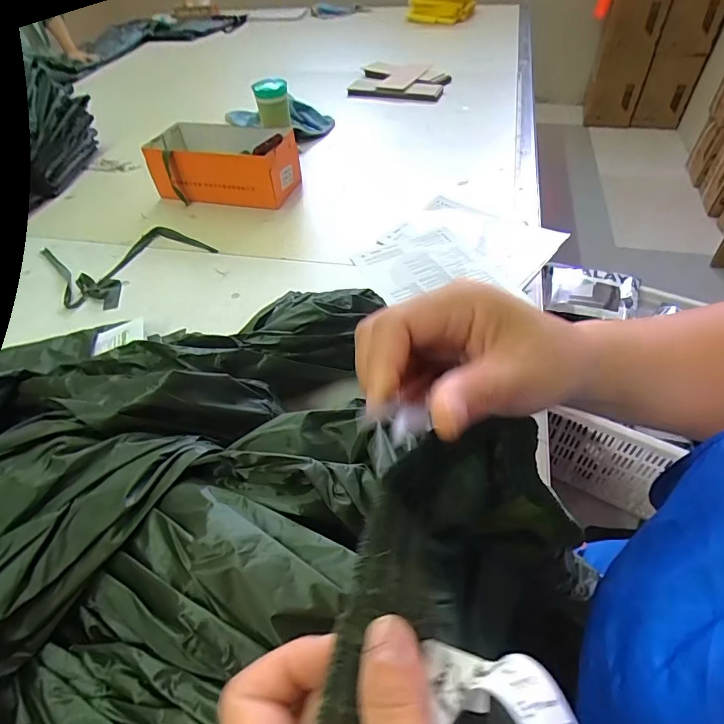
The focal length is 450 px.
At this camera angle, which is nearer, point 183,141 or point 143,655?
point 143,655

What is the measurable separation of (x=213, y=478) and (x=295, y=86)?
1950 mm

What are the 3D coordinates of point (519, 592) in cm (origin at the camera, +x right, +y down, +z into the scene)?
(9.0, 13.2, 25.6)

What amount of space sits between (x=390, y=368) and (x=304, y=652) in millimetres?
106

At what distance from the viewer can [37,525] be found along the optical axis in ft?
1.145

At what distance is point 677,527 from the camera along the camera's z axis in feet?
0.592

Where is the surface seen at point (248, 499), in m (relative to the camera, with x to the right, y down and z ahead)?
(-0.092, 0.111, 0.362)

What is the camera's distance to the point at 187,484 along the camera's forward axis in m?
0.367

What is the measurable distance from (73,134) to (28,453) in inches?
41.65

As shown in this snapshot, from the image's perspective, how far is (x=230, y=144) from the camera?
0.994 metres

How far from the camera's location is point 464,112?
1.413 meters

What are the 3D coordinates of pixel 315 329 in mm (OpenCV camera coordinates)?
(-58, -40, 552)

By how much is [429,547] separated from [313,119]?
4.099ft

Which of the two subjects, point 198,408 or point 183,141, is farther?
point 183,141

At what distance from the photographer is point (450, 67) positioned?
1.491 metres

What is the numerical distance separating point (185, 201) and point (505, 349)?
0.986m

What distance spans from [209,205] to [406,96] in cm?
79.4

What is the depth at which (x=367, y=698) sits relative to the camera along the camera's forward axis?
13.6 cm

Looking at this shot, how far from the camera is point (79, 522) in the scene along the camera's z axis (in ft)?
1.159

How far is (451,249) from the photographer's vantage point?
0.838 metres

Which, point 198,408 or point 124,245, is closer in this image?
point 198,408

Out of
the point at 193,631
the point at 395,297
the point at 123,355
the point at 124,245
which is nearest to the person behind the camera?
the point at 193,631

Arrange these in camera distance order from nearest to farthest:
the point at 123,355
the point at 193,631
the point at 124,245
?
the point at 193,631 < the point at 123,355 < the point at 124,245
